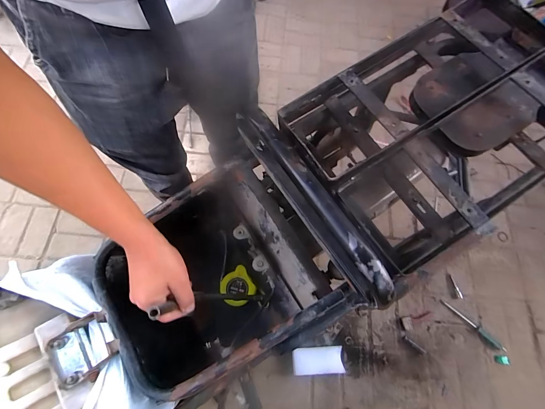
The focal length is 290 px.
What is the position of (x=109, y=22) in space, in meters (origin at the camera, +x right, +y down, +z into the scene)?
(-0.207, -0.232, 0.369)

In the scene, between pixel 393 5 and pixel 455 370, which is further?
pixel 393 5

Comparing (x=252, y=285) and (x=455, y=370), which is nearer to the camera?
(x=252, y=285)

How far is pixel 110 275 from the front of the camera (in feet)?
1.474

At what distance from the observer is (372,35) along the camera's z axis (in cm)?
158.4

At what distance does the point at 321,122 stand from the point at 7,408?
2.119 feet

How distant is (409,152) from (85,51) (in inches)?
19.74

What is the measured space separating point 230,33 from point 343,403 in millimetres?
1046

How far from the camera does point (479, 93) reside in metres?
0.490

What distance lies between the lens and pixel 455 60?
563 mm

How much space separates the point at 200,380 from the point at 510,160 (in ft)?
4.555

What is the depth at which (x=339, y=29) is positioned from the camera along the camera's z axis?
1.619 metres

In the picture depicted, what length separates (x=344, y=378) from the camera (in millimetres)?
941

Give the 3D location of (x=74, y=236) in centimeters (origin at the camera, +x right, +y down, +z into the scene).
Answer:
(-73.2, 12.0, 107.3)

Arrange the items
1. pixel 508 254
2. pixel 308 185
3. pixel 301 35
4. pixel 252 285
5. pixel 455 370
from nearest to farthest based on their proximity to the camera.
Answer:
pixel 308 185
pixel 252 285
pixel 455 370
pixel 508 254
pixel 301 35

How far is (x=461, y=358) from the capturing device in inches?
37.57

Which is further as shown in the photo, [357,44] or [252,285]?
[357,44]

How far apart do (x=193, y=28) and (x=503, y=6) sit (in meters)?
0.612

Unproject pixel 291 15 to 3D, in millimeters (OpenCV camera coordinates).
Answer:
(105, -1033, 1590)

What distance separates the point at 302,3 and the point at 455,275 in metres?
1.585

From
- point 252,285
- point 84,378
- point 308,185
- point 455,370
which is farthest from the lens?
point 455,370

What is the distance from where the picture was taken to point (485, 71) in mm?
529

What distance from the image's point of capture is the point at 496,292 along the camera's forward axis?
105.0 cm
